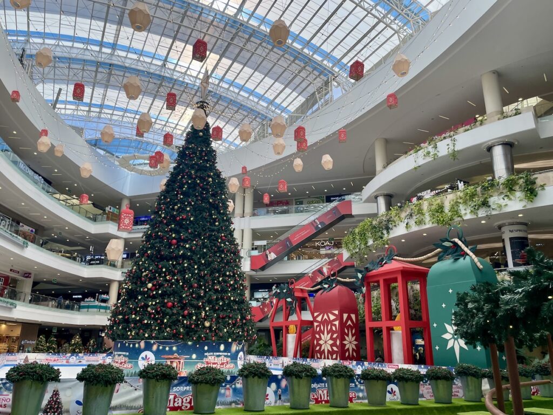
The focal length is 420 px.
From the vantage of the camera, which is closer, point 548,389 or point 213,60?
point 548,389

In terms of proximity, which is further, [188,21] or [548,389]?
[188,21]

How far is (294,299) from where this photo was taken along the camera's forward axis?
15.2 meters

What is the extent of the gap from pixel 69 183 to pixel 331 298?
92.5 feet

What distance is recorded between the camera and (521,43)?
53.3 ft

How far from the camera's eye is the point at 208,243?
33.9 ft

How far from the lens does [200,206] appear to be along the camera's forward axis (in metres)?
10.7

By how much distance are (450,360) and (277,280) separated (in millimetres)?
25361

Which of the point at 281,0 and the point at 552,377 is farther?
the point at 281,0

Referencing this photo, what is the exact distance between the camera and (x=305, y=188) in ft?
115

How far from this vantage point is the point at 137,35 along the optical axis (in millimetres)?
26578

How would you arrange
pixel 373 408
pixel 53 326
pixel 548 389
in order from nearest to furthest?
pixel 373 408
pixel 548 389
pixel 53 326

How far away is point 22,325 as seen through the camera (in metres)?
28.3

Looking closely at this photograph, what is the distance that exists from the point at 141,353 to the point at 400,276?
6.42 meters

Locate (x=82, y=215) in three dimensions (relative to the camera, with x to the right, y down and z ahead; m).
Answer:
(-14.37, 0.58, 31.09)

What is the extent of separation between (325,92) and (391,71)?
906cm

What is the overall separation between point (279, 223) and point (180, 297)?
69.8 feet

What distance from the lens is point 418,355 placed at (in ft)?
45.3

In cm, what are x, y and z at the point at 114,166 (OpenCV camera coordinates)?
(-1331, -340, 3447)

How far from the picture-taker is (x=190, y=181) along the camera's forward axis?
35.4 ft

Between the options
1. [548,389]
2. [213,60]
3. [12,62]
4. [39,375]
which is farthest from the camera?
[213,60]

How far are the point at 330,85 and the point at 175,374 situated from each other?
2371 cm

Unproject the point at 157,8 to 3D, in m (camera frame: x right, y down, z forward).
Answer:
(-6.79, -11.36, 23.98)
